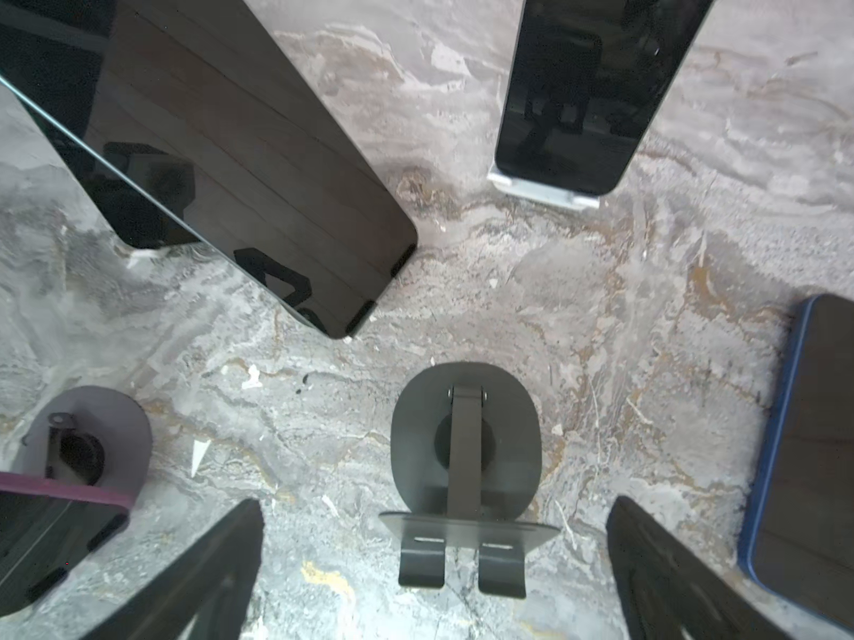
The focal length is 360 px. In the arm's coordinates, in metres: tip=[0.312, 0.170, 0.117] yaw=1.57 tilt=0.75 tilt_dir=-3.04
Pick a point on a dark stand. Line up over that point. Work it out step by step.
Dark stand: at (465, 422)
Going straight down, the gripper lands at: (446, 475)
Error right in the image ≈ 0.010 m
Error up in the image ≈ 0.022 m
Image right, in the arm's axes = (cos(yaw), sin(yaw)) = (cos(1.57), sin(1.57)) = (0.001, 1.000)
Image up, in the arm's axes = (-sin(yaw), cos(yaw)) = (-1.000, 0.001)
Move = error right × image right + error up × image up = 0.010 × (0.001, 1.000) + 0.022 × (-1.000, 0.001) = (-0.022, 0.010) m
Target = tip + move = (0.312, 0.170) + (-0.022, 0.010) = (0.290, 0.180) m
Distance to move = √((-0.022)² + 0.010²) = 0.024 m
Lined up already (within 0.02 m)? 0.024 ≥ 0.02, so no
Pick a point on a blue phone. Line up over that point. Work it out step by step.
Blue phone: at (849, 460)
Going straight down, the gripper lands at: (446, 475)
Error right in the image ≈ 0.200 m
Error up in the image ≈ 0.004 m
Image right, in the arm's axes = (cos(yaw), sin(yaw)) = (cos(1.57), sin(1.57)) = (0.001, 1.000)
Image up, in the arm's axes = (-sin(yaw), cos(yaw)) = (-1.000, 0.001)
Move = error right × image right + error up × image up = 0.200 × (0.001, 1.000) + 0.004 × (-1.000, 0.001) = (-0.004, 0.200) m
Target = tip + move = (0.312, 0.170) + (-0.004, 0.200) = (0.308, 0.370) m
Distance to move = √((-0.004)² + 0.200²) = 0.200 m
Lined up already (within 0.02 m)? 0.200 ≥ 0.02, so no
